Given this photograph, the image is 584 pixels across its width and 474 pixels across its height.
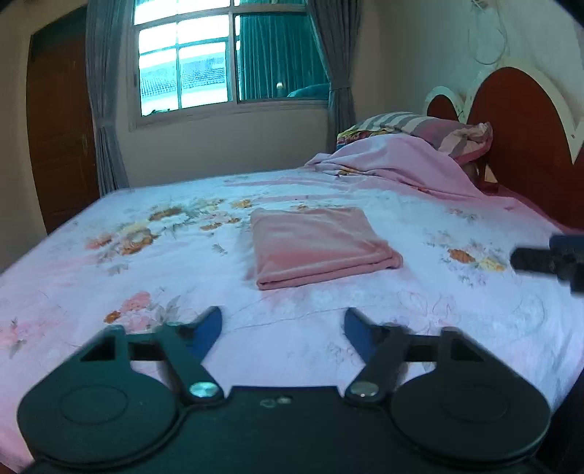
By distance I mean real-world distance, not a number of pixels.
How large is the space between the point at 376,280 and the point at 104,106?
2200 millimetres

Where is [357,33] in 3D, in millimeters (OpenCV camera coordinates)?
(581, -1758, 1678)

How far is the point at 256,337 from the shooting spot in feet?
1.09

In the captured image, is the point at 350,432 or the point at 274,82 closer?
the point at 350,432

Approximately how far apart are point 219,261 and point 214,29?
2.21m

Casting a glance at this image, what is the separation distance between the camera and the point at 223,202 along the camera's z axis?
91.4cm

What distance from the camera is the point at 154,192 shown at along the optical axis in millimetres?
1199

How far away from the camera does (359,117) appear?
2.01m

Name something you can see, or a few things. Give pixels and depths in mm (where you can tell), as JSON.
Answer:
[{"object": "floral bedsheet", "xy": [172, 263], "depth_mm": 533}, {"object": "folded pink garment", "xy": [318, 244], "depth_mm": 496}, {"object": "window", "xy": [226, 58]}, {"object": "crumpled pink blanket", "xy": [394, 160], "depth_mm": 934}]

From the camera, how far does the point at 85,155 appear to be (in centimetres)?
172.0

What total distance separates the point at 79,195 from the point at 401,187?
94.43 inches

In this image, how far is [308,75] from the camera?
1969 mm

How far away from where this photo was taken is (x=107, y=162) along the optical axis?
5.573 feet

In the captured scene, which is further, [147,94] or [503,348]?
[147,94]

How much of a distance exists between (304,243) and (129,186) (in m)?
2.00

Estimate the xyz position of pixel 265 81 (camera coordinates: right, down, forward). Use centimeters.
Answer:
(-17.4, -135.6, 193.6)

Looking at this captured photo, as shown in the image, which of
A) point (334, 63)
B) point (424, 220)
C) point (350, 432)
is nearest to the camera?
point (350, 432)

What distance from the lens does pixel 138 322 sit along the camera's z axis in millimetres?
359
